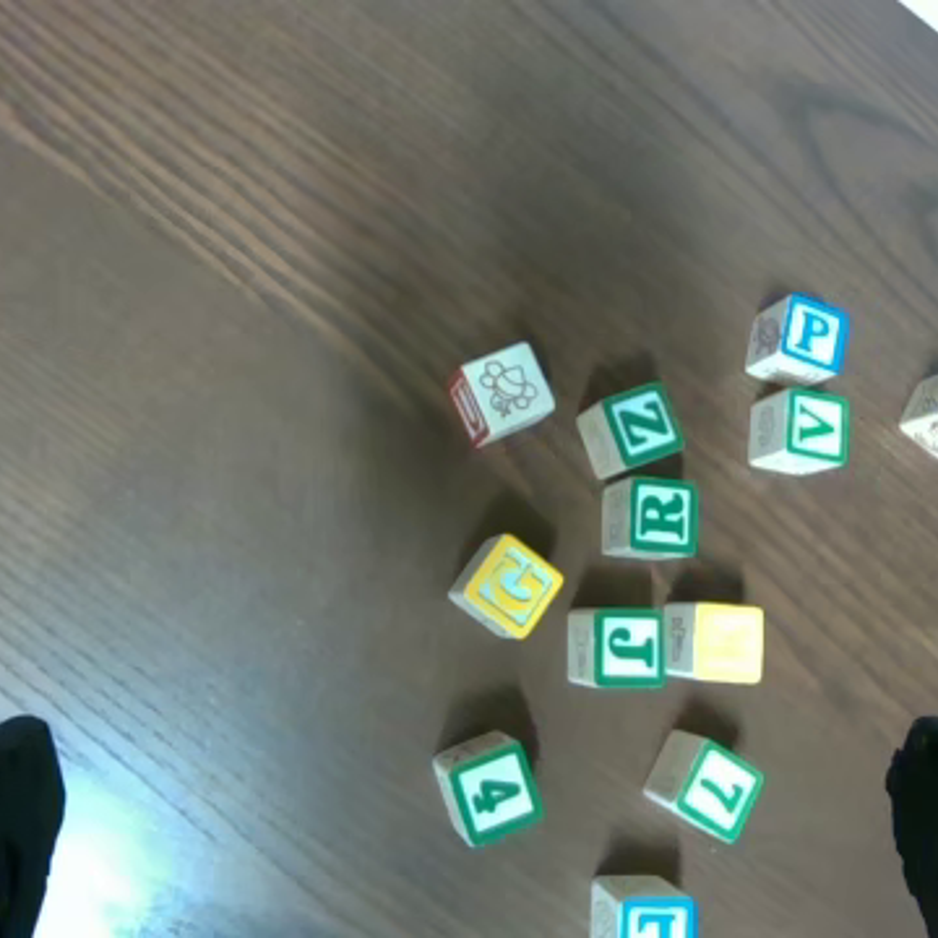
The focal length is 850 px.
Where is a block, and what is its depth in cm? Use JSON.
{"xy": [506, 584], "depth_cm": 32.3}
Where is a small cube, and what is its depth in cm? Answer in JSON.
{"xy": [483, 772], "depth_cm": 31.0}
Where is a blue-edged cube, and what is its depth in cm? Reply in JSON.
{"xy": [795, 340], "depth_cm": 36.9}
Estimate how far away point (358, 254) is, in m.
0.363
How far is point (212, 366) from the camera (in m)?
0.341
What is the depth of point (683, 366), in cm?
38.9
